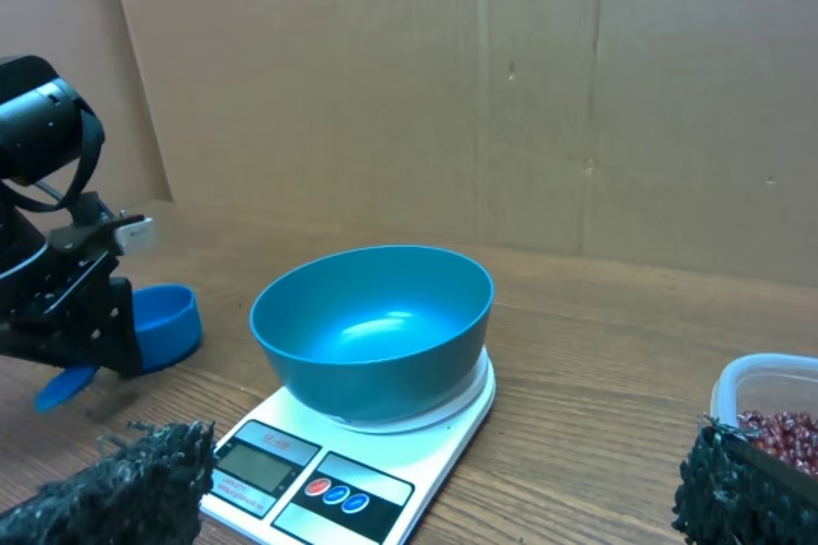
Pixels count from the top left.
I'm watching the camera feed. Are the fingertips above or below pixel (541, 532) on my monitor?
In the image, the fingertips are above pixel (541, 532).
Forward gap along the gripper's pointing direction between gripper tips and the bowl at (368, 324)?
Around 0.287 metres forward.
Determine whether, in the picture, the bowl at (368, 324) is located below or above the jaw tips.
The bowl at (368, 324) appears above the jaw tips in the picture.
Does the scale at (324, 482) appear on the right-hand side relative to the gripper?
No
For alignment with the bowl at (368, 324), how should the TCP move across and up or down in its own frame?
Go 0.073 metres to the left and 0.143 metres down.
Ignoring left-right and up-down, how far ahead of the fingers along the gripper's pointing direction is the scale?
Approximately 0.147 metres.
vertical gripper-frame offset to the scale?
Nudge it 0.172 metres down.
